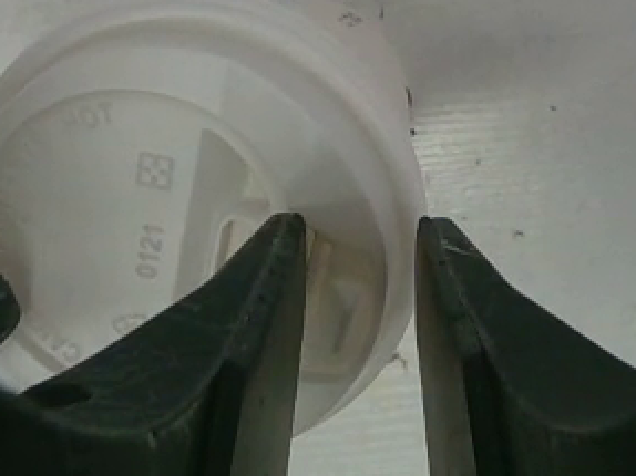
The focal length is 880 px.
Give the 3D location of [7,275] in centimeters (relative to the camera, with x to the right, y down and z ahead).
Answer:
(-5.7, 0.6, 16.6)

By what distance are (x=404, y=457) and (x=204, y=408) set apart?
24.9 centimetres

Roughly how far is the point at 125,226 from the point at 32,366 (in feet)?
0.122

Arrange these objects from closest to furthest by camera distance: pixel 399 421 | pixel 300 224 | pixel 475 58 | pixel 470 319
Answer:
pixel 470 319
pixel 300 224
pixel 475 58
pixel 399 421

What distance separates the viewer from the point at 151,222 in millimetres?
155

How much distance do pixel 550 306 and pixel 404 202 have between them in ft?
0.469

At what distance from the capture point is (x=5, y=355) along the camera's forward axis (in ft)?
0.572

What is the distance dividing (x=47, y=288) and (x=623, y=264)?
0.176 metres

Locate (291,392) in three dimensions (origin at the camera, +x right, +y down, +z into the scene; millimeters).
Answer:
(-4, 22, 128)

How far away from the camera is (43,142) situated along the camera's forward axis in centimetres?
15.4

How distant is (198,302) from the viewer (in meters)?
0.105

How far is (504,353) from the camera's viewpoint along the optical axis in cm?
8.8

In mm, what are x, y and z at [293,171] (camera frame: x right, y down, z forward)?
(-4, -11, 145)

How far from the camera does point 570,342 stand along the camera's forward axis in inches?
3.59

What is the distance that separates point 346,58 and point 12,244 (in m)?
0.070

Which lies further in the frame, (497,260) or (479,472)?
(497,260)

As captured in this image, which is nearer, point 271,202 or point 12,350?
point 271,202

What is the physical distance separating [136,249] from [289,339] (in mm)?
48

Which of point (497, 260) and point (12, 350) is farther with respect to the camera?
point (497, 260)

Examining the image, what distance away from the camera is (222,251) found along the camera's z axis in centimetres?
15.5

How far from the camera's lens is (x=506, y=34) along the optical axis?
246 mm

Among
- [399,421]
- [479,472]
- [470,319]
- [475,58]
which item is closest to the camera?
[479,472]

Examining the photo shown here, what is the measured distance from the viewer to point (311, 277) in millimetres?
154
